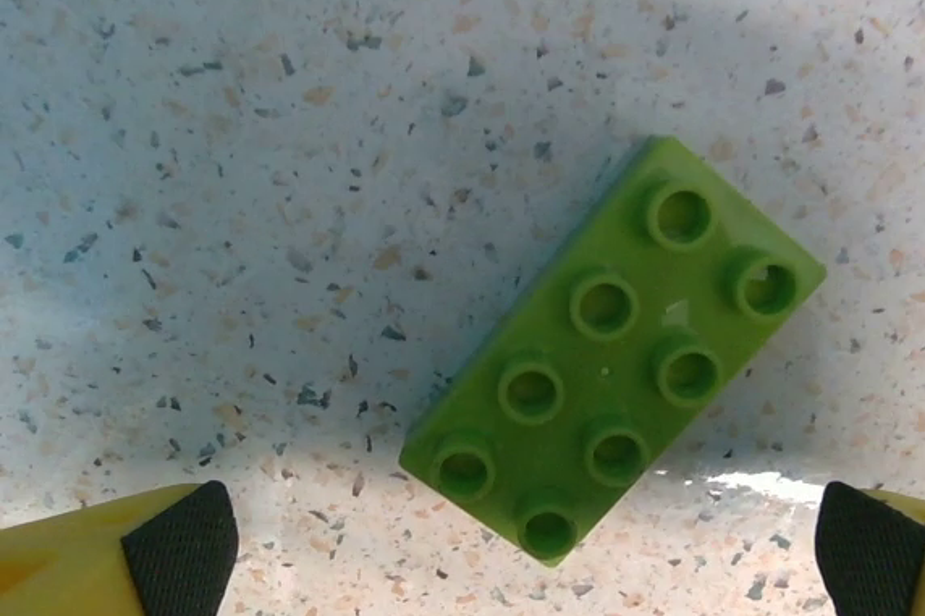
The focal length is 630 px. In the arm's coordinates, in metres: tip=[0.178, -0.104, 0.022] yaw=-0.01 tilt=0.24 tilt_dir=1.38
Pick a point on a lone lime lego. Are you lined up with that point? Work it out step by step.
Lone lime lego: pixel (615, 348)
Spot straight below the gripper: (524, 502)
Error right in the picture ~ 0.014 m
Error up in the picture ~ 0.024 m
Picture right, in the arm's axes = (cos(yaw), sin(yaw)) = (cos(-0.01), sin(-0.01)) = (1.000, -0.010)
Picture up, in the arm's axes = (-sin(yaw), cos(yaw)) = (0.010, 1.000)
Move = error right * picture right + error up * picture up = 0.014 * (1.000, -0.010) + 0.024 * (0.010, 1.000) = (0.014, 0.024) m
Goal = tip + move = (0.178, -0.104) + (0.014, 0.024) = (0.192, -0.080) m
Length of the move = sqrt(0.014**2 + 0.024**2) = 0.028 m
Lined up (within 0.02 m)? 0.028 >= 0.02, so no
